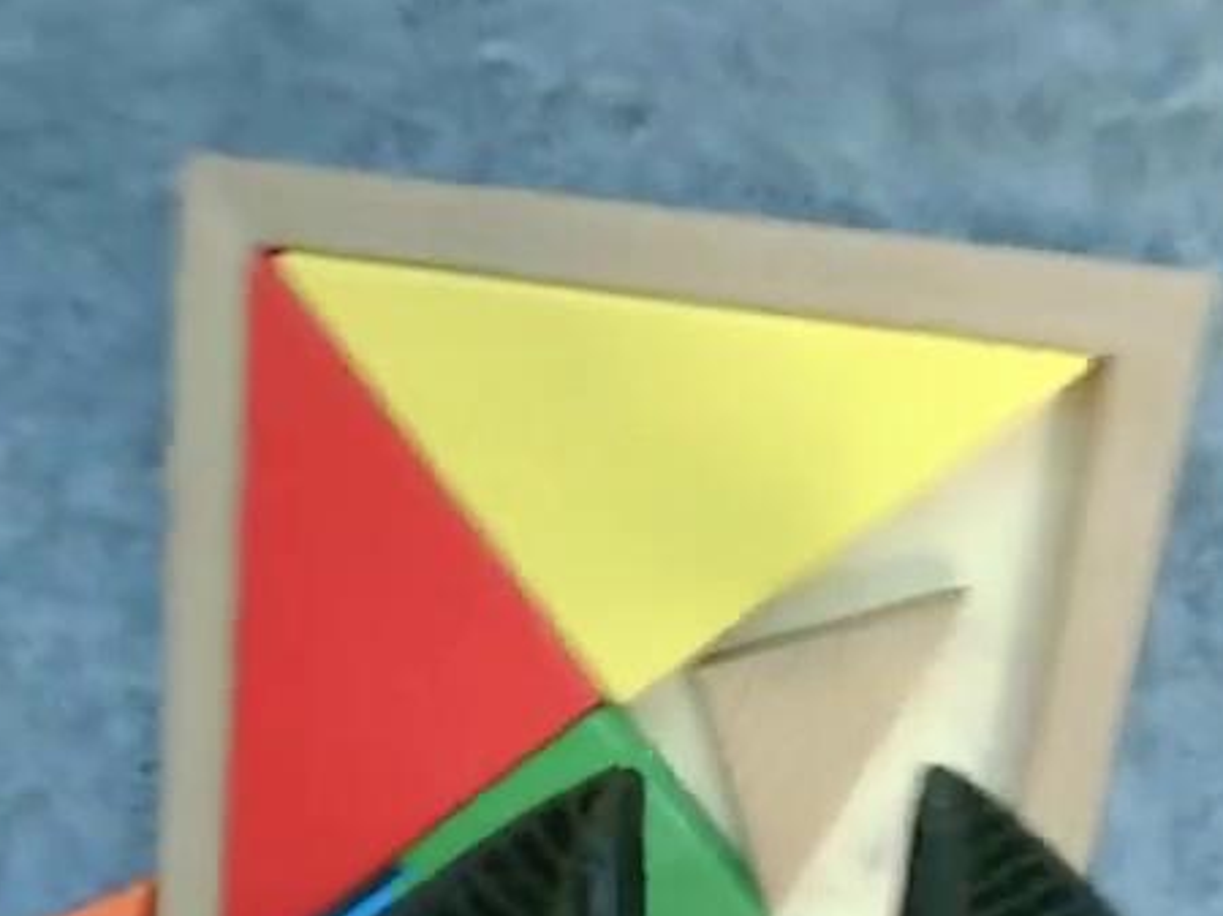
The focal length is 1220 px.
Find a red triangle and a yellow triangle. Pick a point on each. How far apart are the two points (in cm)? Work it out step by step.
Red triangle: pixel (403, 672), depth ≈ 15.4 cm
Yellow triangle: pixel (661, 460), depth ≈ 14.4 cm
Offset in the image plane ≈ 4.2 cm
Depth offset = 15.4 − 14.4 = 1.0 cm
Distance = √(offset in the image plane² + depth offset²) = √(4.2² + 1.0²) = 4.3 cm
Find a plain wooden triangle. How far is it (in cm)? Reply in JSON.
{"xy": [800, 705], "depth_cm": 15.4}
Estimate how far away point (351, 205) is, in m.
0.145
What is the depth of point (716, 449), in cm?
14.3
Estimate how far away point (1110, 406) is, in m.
0.137
